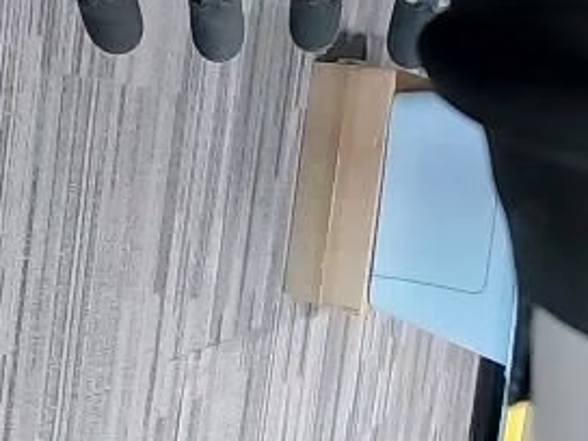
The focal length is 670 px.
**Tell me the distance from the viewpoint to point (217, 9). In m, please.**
0.175 m.

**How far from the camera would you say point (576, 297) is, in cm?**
7.1 cm.

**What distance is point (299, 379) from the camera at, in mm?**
1223 mm.

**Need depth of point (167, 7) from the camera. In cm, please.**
75.5 cm.

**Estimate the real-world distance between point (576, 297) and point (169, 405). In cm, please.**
91.0 cm.

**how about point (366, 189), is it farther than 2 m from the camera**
No.

